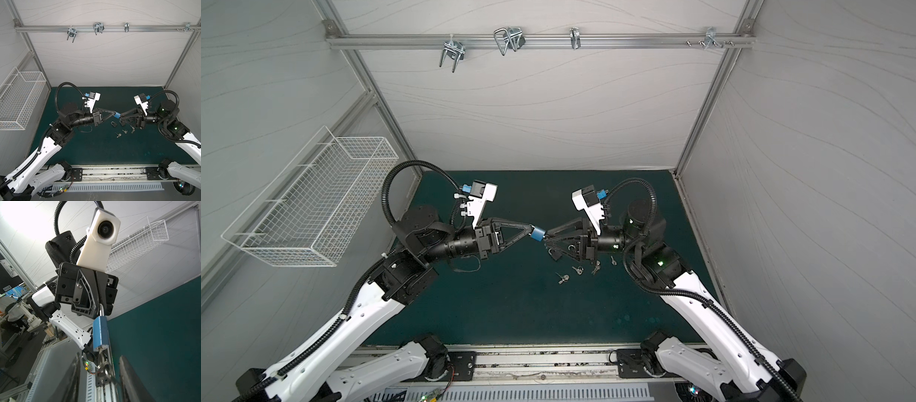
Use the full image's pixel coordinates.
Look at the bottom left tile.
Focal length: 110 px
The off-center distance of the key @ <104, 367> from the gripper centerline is 0.4 cm to the right.
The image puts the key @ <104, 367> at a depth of 7.9 cm.
